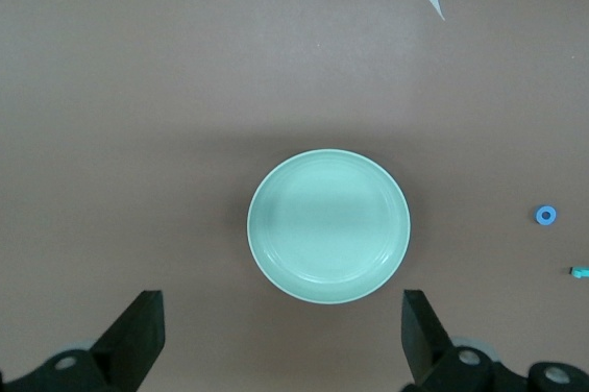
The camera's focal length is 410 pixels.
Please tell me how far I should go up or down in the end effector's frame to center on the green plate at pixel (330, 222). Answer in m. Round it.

0.07 down

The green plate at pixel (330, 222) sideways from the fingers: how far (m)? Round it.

0.04 right

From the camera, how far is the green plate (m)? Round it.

0.52

